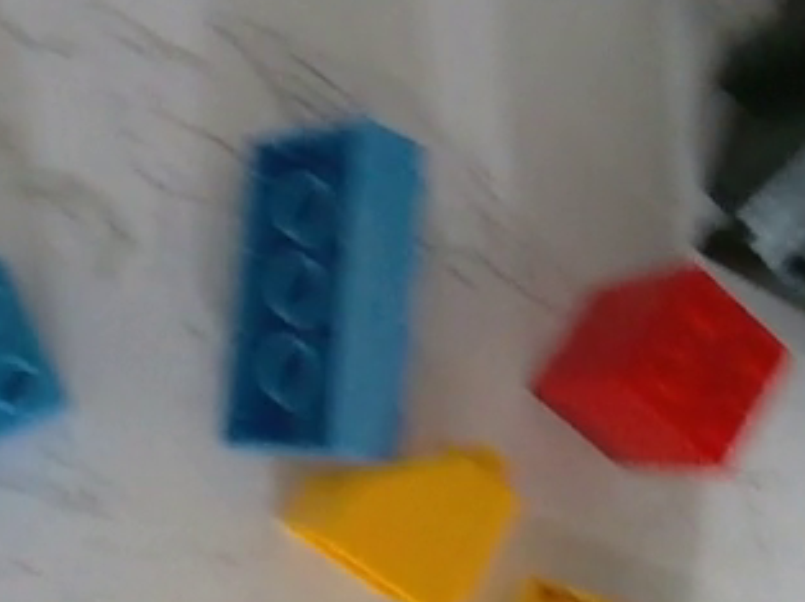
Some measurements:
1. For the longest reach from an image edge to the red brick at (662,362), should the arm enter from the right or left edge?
Left
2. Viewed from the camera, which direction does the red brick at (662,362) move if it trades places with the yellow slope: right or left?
Left
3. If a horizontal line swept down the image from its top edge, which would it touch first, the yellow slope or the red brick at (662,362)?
The red brick
